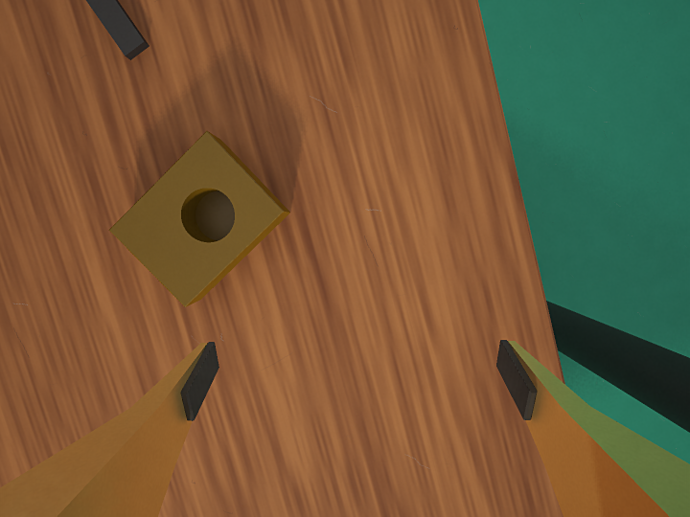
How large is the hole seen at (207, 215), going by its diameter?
Roughly 2.9 cm.

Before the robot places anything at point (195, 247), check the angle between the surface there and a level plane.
Roughly 0°.

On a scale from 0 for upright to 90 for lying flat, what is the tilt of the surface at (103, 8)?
Roughly 90°.

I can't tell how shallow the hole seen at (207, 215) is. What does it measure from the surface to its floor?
Roughly 2.0 cm.

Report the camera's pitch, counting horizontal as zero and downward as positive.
Roughly 85°.

